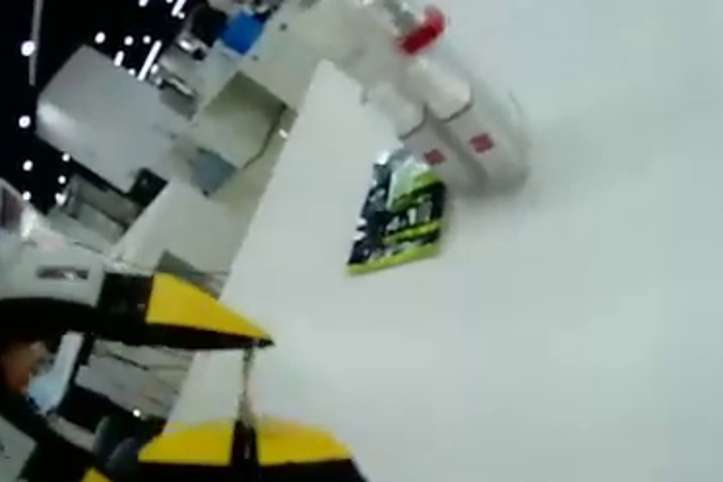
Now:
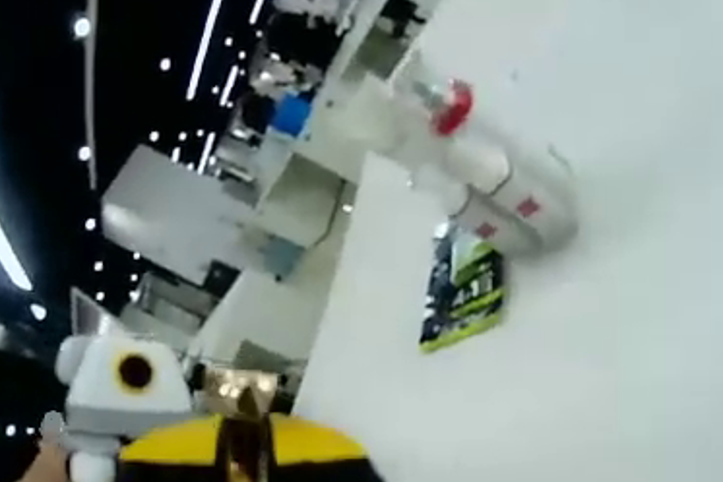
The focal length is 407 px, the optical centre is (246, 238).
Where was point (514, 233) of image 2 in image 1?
[461, 167]
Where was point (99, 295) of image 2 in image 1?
[26, 194]
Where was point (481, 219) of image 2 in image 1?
[431, 145]
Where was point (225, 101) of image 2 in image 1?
[178, 12]
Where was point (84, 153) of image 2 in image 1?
[27, 48]
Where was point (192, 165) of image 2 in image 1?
[134, 71]
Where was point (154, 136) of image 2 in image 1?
[99, 37]
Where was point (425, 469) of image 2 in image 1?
[342, 393]
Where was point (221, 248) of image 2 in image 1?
[152, 157]
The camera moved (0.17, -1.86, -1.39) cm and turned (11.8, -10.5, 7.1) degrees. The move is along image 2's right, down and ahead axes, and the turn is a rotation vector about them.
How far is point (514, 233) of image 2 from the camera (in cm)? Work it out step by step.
Match in image 1: (461, 167)
Lens distortion: too large to triangulate
Depth by eye ≈ 25.8 cm
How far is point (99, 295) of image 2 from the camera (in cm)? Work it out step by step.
Match in image 1: (26, 194)
Lens distortion: too large to triangulate
Depth by eye ≈ 590.9 cm
